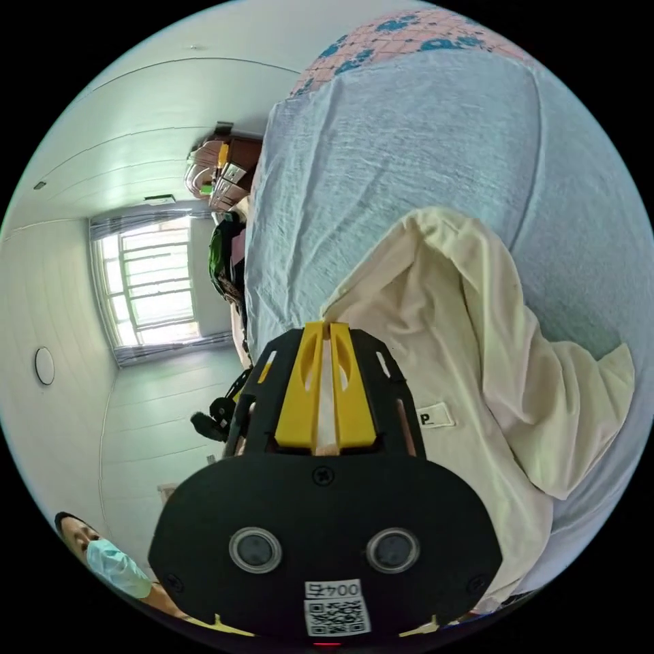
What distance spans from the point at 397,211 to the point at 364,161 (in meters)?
0.10

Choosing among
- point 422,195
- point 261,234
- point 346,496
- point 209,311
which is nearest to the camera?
point 346,496

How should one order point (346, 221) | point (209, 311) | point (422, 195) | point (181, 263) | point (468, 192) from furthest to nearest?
point (209, 311)
point (181, 263)
point (346, 221)
point (422, 195)
point (468, 192)

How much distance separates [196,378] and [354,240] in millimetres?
3980

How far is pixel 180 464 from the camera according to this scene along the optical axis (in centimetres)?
181.5

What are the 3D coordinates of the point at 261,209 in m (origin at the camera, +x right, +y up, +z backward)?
(-0.189, 0.351, -0.465)

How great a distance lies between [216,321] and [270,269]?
3829 mm

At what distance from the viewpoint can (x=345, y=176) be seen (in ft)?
0.73

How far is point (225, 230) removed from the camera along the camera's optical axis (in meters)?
1.36

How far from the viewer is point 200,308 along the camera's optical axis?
3.35 metres

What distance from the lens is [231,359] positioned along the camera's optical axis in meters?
3.72

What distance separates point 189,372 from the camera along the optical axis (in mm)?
3142

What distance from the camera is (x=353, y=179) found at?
0.21 metres

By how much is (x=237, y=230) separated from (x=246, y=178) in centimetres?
52.5

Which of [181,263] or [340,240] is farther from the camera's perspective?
[181,263]

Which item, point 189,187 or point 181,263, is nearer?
point 189,187

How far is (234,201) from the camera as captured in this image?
5.404 ft

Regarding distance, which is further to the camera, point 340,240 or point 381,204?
point 340,240

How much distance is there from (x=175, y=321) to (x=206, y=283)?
1076mm

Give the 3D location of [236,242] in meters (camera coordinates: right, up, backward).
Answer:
(-0.777, 0.750, -1.410)

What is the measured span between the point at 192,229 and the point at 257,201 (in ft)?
10.90

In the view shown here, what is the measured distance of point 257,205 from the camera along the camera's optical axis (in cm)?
47.2

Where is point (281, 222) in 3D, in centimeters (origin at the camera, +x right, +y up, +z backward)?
(-11.1, 25.9, -40.4)
